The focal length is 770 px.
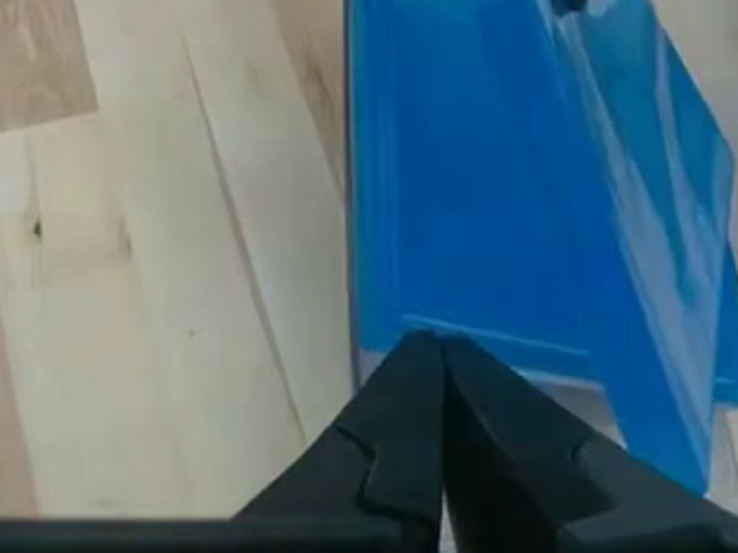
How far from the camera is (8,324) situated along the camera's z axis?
0.946 ft

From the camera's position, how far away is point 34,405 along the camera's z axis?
0.279 meters

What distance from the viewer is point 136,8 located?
0.350m

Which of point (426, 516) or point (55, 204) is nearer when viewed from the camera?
point (426, 516)

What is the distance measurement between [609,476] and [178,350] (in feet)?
0.804

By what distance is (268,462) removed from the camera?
28.2 centimetres

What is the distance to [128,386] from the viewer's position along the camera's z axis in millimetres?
285

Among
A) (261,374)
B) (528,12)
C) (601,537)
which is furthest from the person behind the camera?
(261,374)

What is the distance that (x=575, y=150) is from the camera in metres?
0.176

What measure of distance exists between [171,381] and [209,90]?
13.1cm

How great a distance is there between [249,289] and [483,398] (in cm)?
23.0

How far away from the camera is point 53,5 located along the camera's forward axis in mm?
345

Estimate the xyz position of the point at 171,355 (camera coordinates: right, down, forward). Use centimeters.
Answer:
(-7.5, 3.0, 29.2)

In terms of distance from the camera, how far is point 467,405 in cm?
8.3

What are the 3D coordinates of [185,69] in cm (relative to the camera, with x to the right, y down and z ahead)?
(-8.3, -9.3, 34.0)

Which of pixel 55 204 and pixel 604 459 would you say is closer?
pixel 604 459

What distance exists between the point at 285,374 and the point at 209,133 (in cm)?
11.2

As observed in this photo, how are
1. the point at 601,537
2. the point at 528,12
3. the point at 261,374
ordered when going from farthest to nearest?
1. the point at 261,374
2. the point at 528,12
3. the point at 601,537

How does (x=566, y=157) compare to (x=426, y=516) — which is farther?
(x=566, y=157)

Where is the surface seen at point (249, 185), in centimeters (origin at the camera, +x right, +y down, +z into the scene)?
(-5.0, -3.9, 32.3)

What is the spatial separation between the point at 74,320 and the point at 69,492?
2.49 inches

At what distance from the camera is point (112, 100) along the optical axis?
330 millimetres

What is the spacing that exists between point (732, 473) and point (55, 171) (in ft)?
0.969
